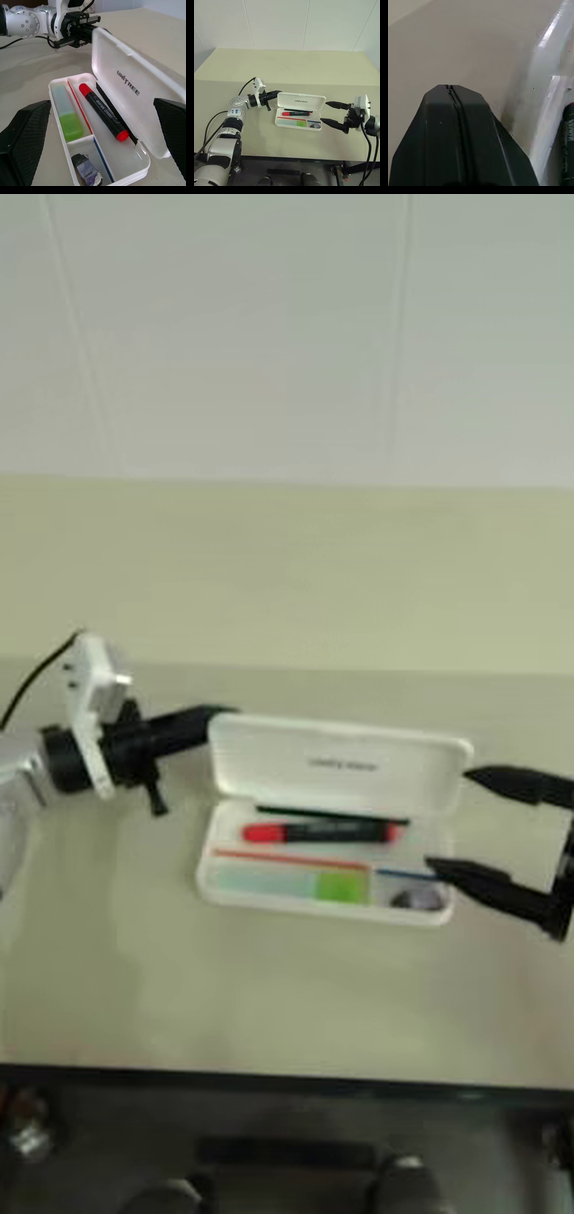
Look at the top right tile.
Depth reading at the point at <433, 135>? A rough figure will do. approx. 7 cm
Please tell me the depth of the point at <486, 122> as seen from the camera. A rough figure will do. approx. 7 cm
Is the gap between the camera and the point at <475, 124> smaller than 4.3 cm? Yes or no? no
